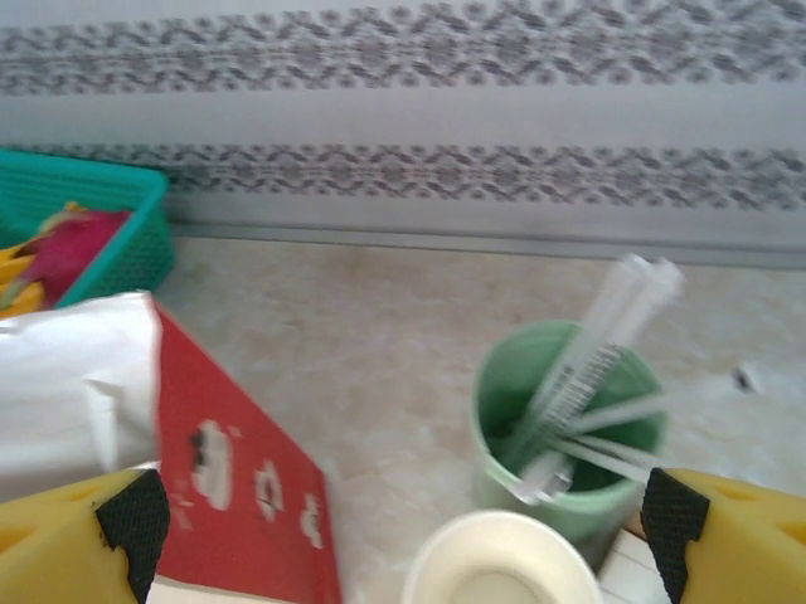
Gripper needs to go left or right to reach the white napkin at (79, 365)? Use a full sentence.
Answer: To reach the white napkin at (79, 365), the hand has to go left.
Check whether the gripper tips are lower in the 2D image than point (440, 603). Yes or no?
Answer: No.
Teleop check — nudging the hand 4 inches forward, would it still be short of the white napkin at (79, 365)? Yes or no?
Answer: yes
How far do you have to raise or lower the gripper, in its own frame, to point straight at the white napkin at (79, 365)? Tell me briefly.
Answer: It's 2.2 inches down.
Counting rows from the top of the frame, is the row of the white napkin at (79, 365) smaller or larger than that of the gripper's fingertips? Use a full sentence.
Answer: The row number is smaller for the white napkin at (79, 365).
